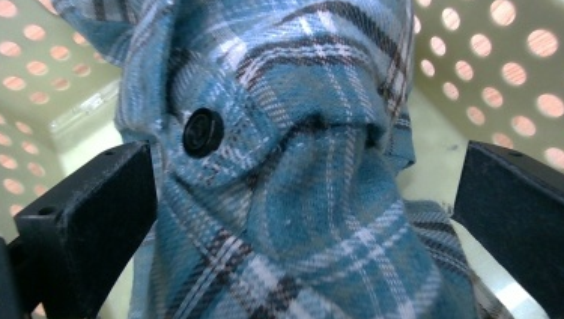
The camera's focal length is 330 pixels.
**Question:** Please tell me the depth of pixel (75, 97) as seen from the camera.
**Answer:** Pixel (75, 97) has a depth from the camera of 7.8 inches.

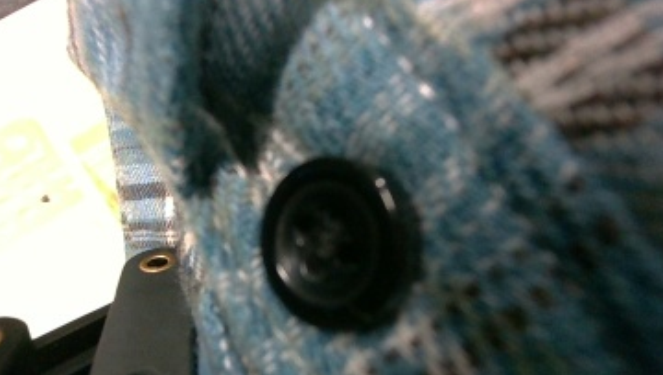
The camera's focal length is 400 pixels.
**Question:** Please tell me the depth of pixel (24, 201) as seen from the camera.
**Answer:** Pixel (24, 201) has a depth from the camera of 9.2 inches.

